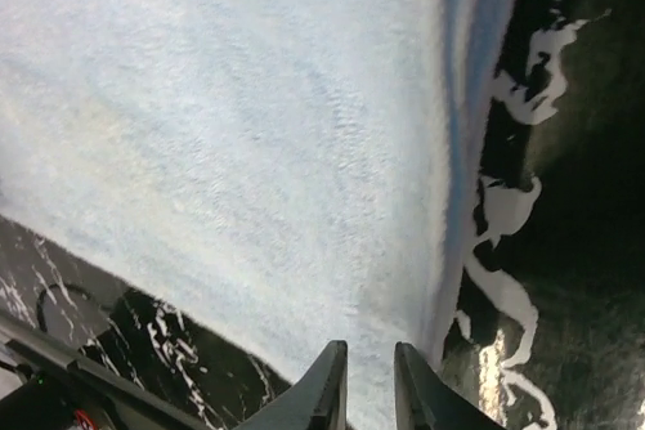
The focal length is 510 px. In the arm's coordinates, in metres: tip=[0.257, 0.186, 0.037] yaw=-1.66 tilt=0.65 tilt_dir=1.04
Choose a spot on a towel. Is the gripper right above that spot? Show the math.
Towel: at (251, 143)
Spot straight below the gripper: (409, 313)
Gap right in the picture ≈ -0.060 m
Gap up in the picture ≈ 0.046 m
Picture right, in the arm's axes = (cos(yaw), sin(yaw)) = (cos(-1.66), sin(-1.66)) = (-0.089, -0.996)
Picture up, in the arm's axes = (-sin(yaw), cos(yaw)) = (0.996, -0.089)
Move = gap right × picture right + gap up × picture up = -0.060 × (-0.089, -0.996) + 0.046 × (0.996, -0.089) = (0.051, 0.056) m
New position = tip + move = (0.257, 0.186) + (0.051, 0.056) = (0.308, 0.242) m
Distance to move = √(0.051² + 0.056²) = 0.076 m
Lined up (within 0.02 m)? 0.076 ≥ 0.02, so no
